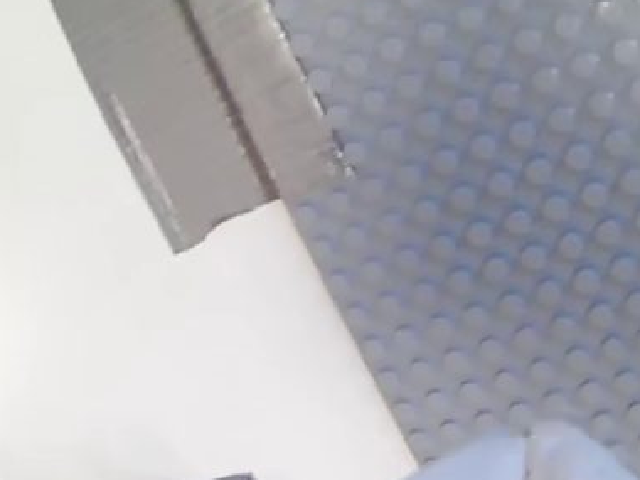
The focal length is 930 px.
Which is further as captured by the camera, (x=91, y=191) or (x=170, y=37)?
(x=91, y=191)

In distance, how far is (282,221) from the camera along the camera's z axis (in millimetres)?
199

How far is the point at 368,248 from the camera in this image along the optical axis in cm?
19.3

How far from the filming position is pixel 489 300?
0.618 ft

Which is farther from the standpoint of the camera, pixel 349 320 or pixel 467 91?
pixel 349 320

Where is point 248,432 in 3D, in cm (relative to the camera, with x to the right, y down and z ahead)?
(-1.8, 4.7, 22.1)

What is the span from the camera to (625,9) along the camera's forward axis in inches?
6.24

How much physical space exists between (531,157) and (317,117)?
0.044 metres

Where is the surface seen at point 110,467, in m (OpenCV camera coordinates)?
(-0.060, 0.062, 0.241)

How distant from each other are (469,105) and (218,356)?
0.281 ft

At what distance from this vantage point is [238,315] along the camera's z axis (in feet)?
0.691

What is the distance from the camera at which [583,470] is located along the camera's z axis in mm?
97

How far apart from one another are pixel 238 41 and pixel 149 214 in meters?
0.047

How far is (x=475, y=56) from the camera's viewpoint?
6.75 inches

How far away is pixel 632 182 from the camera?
0.557 ft

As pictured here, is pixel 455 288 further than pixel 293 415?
No

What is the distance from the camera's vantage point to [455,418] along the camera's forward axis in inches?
7.88

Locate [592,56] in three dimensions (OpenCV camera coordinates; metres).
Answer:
(0.050, -0.035, 0.164)

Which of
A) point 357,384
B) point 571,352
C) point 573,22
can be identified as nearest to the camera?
point 573,22

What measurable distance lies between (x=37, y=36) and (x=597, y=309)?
142mm

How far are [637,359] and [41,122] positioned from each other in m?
0.148

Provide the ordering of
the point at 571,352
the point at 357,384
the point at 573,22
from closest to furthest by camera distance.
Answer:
the point at 573,22 → the point at 571,352 → the point at 357,384

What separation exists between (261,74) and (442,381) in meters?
0.076
